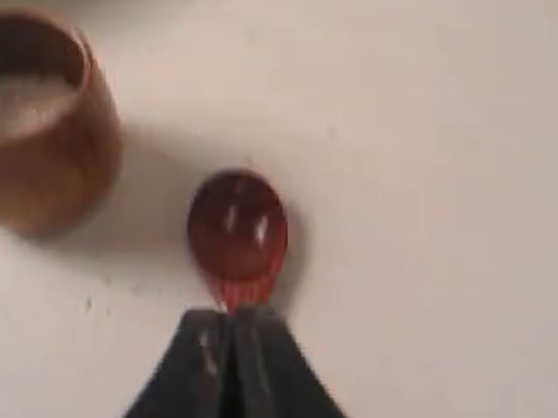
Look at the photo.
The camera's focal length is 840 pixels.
Hooking the reddish-brown wooden cup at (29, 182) and towing it rightward across the picture would take it which way, toward the centre or away from the centre?
A) toward the centre
B) away from the centre
Answer:
A) toward the centre
Is the reddish-brown wooden cup lost if only the right half of the frame is kept?
A) no
B) yes
Answer:
B) yes
